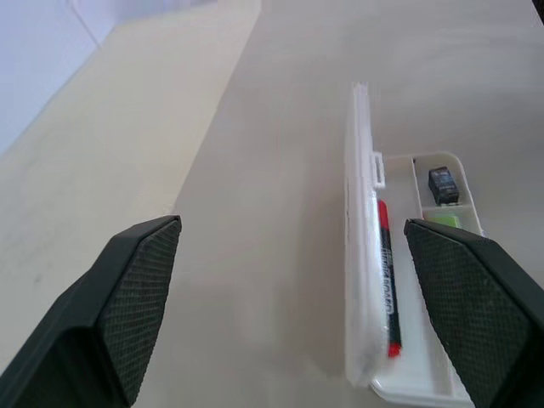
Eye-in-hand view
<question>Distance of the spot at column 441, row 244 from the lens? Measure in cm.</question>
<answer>The camera is 8.3 cm from the spot at column 441, row 244.</answer>
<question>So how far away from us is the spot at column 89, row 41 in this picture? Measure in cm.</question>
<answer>Somewhere near 64.6 cm.</answer>
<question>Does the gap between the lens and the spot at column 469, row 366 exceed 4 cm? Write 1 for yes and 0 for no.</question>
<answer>1</answer>
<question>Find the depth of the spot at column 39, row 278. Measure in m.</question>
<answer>Estimated at 0.319 m.</answer>
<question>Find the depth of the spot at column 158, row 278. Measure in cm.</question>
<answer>The spot at column 158, row 278 sits about 8.2 cm away.</answer>
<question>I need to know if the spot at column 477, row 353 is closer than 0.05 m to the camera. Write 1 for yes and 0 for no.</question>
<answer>0</answer>
